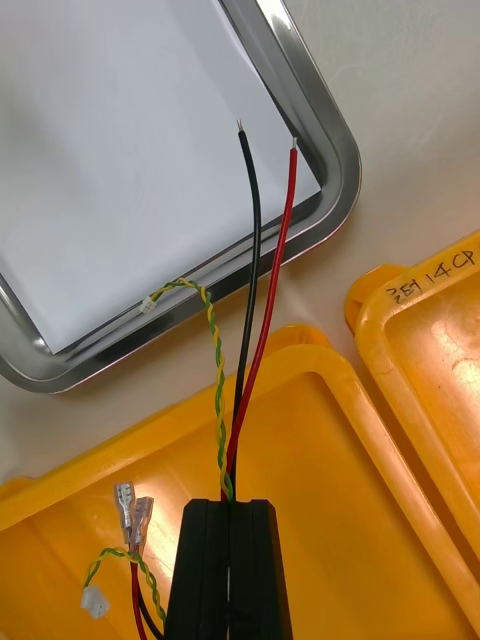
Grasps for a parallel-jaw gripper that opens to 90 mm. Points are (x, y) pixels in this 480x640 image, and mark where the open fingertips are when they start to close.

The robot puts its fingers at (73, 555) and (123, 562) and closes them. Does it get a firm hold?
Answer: No

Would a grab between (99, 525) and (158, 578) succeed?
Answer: No

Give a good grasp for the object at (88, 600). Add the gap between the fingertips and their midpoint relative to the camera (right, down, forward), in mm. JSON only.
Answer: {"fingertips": [[77, 583], [120, 601]], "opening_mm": 38, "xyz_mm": [-109, 225, 322]}

